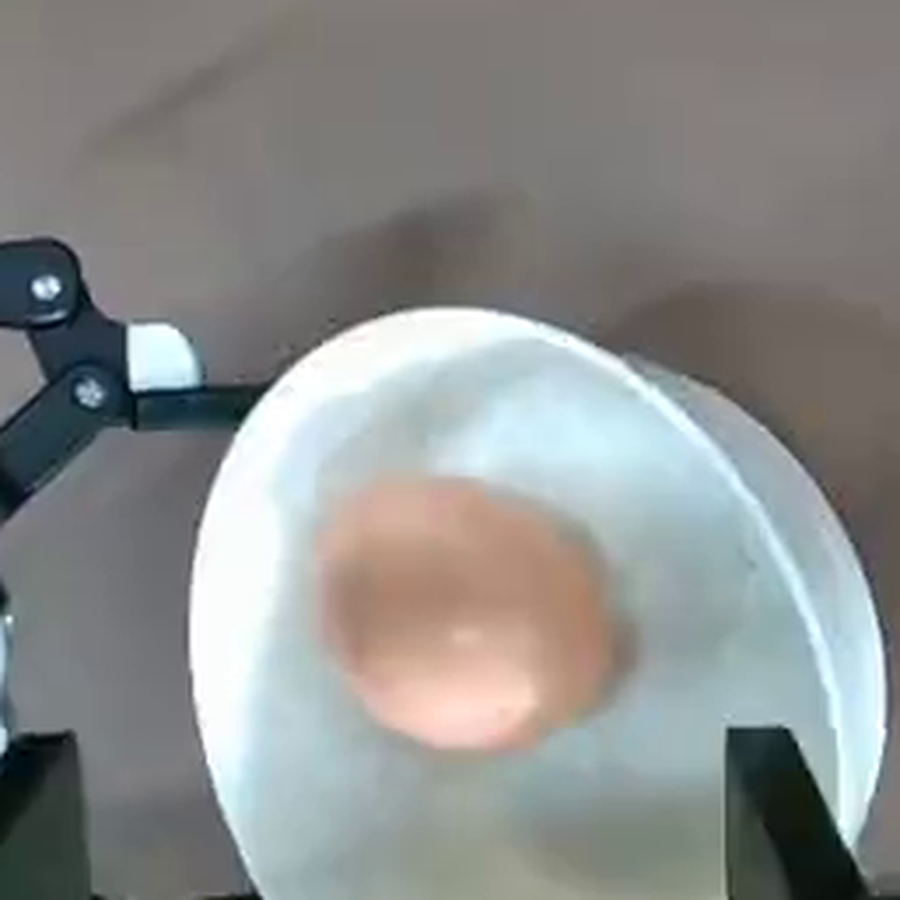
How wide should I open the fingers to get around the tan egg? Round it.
2 inches
